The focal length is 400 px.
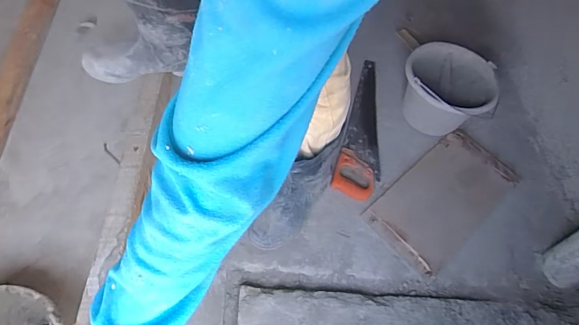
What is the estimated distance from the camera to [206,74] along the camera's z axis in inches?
8.74

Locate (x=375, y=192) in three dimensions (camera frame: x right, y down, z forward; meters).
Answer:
(0.214, 0.075, 0.983)

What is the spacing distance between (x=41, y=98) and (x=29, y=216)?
368 mm

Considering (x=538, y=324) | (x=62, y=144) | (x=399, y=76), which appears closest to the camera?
(x=538, y=324)

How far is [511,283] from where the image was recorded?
88.1cm

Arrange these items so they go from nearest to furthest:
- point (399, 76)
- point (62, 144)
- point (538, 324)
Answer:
point (538, 324) → point (62, 144) → point (399, 76)

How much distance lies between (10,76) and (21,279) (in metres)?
0.589

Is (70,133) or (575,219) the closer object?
(575,219)

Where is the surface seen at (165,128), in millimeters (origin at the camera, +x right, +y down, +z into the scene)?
(-86, -23, 273)

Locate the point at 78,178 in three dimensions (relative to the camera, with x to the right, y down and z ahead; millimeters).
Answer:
(-514, 39, 961)

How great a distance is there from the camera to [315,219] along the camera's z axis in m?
0.954

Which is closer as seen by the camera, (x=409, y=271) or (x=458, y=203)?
(x=409, y=271)

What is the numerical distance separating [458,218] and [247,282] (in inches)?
21.00

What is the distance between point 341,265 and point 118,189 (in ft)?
1.649

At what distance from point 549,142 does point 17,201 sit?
51.94 inches

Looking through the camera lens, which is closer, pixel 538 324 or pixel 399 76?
pixel 538 324

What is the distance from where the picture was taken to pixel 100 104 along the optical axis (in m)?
1.092

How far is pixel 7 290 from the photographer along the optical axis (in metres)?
0.679

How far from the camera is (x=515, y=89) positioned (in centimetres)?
114.9

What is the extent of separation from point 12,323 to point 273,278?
1.636 ft

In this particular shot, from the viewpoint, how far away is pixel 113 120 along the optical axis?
1067 millimetres

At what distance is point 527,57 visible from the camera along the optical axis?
44.51 inches

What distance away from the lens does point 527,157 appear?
3.539 feet
